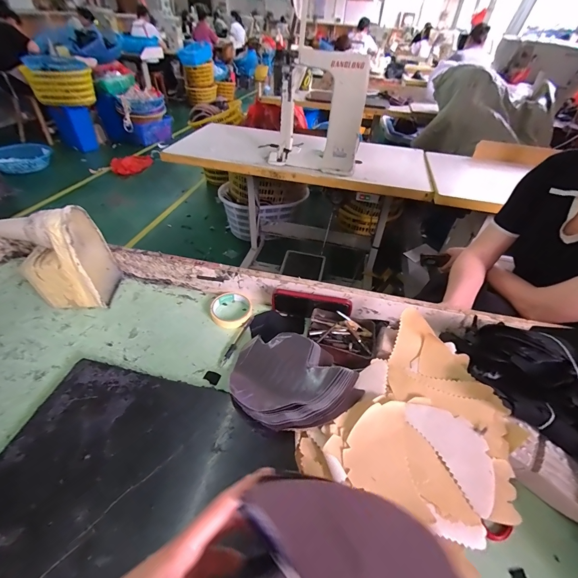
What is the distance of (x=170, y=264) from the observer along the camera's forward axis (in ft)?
2.180

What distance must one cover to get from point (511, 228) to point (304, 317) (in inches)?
24.72

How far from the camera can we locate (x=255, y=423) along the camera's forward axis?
45.1cm

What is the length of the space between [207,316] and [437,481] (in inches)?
18.93

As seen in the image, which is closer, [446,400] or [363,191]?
[446,400]

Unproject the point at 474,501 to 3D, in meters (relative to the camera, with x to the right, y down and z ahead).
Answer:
(0.227, 0.260, 0.361)

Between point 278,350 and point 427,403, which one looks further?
point 278,350

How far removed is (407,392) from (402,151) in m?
1.507

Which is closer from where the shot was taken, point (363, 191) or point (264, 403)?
point (264, 403)

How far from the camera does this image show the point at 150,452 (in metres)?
0.422

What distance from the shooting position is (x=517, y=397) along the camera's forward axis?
415 millimetres

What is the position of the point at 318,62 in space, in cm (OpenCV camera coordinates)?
(11.9, -92.0, 120.3)

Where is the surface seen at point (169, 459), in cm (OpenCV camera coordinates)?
(-16.8, 24.0, 41.6)

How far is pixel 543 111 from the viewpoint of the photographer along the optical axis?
173.7cm

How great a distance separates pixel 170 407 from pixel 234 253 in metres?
1.835

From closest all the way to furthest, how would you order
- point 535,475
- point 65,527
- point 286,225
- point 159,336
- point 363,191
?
point 65,527, point 535,475, point 159,336, point 363,191, point 286,225

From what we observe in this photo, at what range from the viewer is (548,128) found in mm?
1777

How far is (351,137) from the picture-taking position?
124.3 cm

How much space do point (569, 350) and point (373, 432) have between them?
1.073 ft

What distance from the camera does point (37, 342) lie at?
585 mm

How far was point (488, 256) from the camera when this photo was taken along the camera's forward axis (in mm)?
799

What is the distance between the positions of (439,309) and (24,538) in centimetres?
68.9

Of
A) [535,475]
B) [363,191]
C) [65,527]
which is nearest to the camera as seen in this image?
[65,527]
